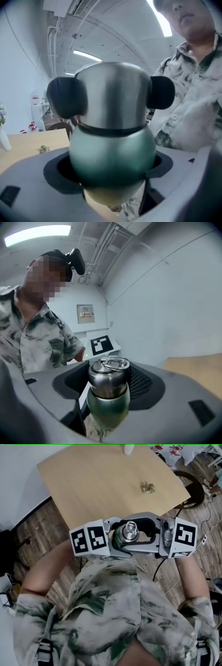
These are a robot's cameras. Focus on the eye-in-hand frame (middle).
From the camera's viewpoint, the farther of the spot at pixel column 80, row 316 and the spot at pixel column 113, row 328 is the spot at pixel column 113, row 328.
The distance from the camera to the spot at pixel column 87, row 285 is 6.2 feet.
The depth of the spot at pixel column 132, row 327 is 4.5 feet.
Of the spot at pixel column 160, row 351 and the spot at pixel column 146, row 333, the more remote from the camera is the spot at pixel column 146, row 333.
